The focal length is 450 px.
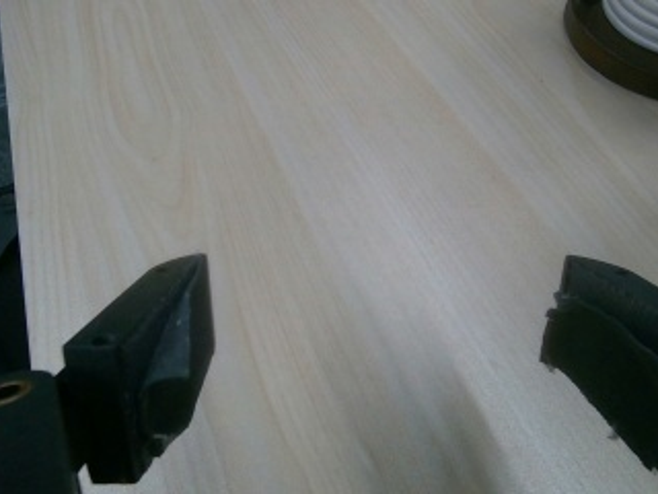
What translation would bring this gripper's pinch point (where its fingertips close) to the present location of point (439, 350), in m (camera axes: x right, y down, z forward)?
(0.025, 0.028, 0.034)

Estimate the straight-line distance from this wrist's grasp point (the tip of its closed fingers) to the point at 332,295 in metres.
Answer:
0.050

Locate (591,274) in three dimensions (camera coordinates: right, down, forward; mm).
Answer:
(49, 5, 81)

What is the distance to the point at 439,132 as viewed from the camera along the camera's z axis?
0.633ft

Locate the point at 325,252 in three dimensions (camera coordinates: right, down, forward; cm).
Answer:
(-0.1, 0.2, 16.9)

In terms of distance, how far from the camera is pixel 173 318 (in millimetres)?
78

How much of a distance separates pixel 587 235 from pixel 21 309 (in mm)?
300

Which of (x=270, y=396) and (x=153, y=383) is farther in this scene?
(x=270, y=396)

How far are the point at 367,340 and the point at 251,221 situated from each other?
0.219ft

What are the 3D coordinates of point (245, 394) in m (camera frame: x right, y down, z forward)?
(-0.027, 0.048, 0.146)

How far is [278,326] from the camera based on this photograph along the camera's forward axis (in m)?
0.156

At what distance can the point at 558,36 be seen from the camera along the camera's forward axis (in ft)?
0.711

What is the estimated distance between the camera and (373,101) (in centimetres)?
20.6

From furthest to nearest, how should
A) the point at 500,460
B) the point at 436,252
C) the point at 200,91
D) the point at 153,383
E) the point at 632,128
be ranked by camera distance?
the point at 200,91 > the point at 632,128 > the point at 436,252 > the point at 500,460 > the point at 153,383

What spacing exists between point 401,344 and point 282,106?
0.409 feet

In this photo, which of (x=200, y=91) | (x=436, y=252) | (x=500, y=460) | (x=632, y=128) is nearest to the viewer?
(x=500, y=460)

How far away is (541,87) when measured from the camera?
0.660 feet

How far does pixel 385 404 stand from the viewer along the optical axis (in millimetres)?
140

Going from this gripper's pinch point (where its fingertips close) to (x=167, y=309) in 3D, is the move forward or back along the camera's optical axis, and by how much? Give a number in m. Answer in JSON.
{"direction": "back", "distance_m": 0.036}

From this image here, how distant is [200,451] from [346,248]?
84 millimetres

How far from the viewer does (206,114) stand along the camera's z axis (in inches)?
8.30

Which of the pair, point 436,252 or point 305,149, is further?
point 305,149

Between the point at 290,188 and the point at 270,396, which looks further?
the point at 290,188

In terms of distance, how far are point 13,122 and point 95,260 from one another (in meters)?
0.100

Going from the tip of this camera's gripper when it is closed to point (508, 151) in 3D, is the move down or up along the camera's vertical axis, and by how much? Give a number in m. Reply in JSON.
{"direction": "up", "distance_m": 0.047}

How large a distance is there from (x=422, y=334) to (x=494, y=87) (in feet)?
0.409

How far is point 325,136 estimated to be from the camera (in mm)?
198
